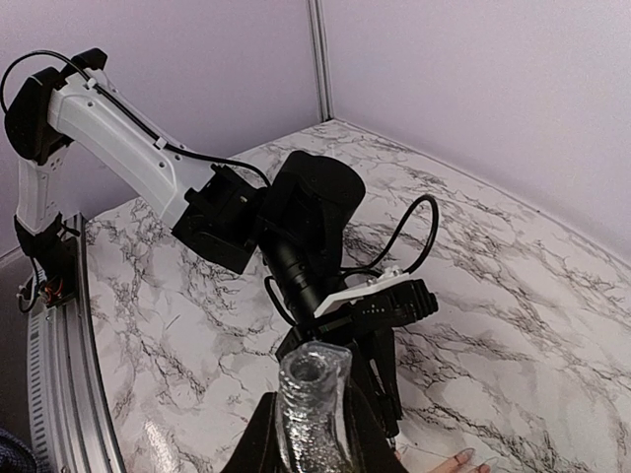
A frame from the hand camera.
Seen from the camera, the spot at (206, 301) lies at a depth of 446 mm.
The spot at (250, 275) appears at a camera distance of 478 mm.
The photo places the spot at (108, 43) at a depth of 567 mm.
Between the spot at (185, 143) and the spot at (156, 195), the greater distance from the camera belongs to the spot at (185, 143).
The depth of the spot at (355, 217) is 554 mm.
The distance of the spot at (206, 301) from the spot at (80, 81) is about 316 mm.
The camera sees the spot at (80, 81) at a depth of 251 mm.
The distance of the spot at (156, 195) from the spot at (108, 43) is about 551 mm.
